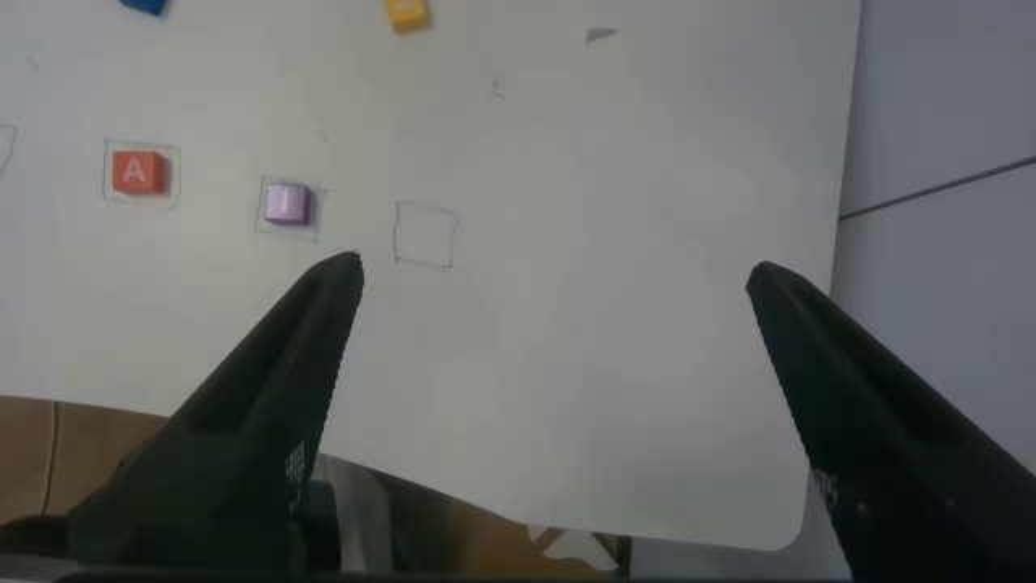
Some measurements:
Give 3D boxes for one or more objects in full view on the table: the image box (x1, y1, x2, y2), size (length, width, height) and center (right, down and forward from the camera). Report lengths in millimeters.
red letter block: [112, 151, 165, 194], [32, 31, 16], [-293, -91, 405] mm
purple letter block: [264, 183, 309, 225], [31, 31, 16], [-183, -68, 416] mm

